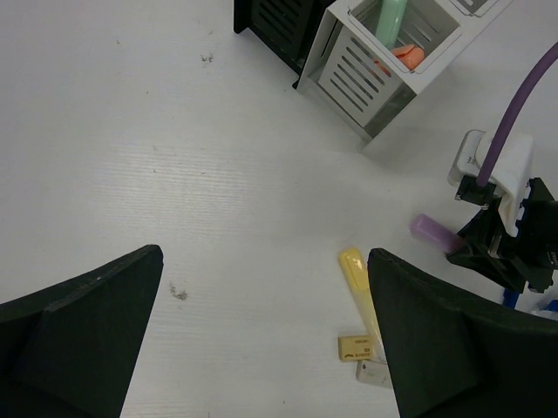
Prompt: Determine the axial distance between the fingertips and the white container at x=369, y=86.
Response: About 22.2 cm

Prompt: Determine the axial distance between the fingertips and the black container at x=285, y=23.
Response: About 29.1 cm

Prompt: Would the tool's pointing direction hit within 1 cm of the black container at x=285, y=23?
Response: No

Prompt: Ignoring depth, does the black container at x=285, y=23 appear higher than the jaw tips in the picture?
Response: Yes

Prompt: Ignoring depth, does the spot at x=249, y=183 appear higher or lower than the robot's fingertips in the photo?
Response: Higher

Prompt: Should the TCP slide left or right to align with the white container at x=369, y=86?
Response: Right

